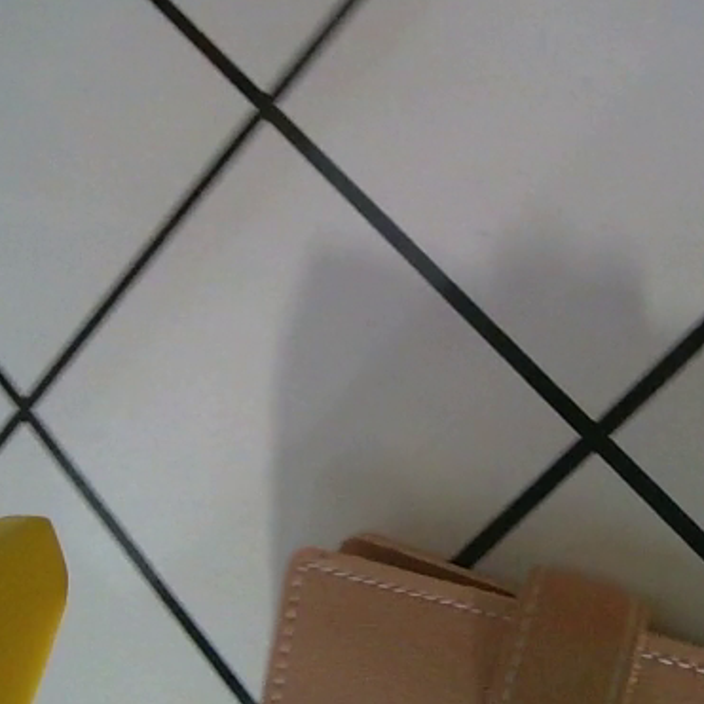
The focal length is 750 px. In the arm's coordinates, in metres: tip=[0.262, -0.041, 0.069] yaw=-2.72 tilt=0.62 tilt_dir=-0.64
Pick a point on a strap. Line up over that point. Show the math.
Strap: at (568, 655)
Where the gripper would land: (526, 466)
Gap right in the image ≈ 0.011 m
Gap up in the image ≈ -0.028 m
Image right, in the arm's axes = (cos(yaw), sin(yaw)) = (cos(-2.72), sin(-2.72)) = (-0.912, -0.409)
Image up, in the arm's axes = (-sin(yaw), cos(yaw)) = (0.409, -0.912)
Move = gap right × image right + gap up × image up = 0.011 × (-0.912, -0.409) + (-0.028) × (0.409, -0.912) = (-0.021, 0.021) m
Target = tip + move = (0.262, -0.041) + (-0.021, 0.021) = (0.241, -0.020) m
Length of the move = √((-0.021)² + 0.021²) = 0.030 m
Lined up already (within 0.02 m)? 0.030 ≥ 0.02, so no
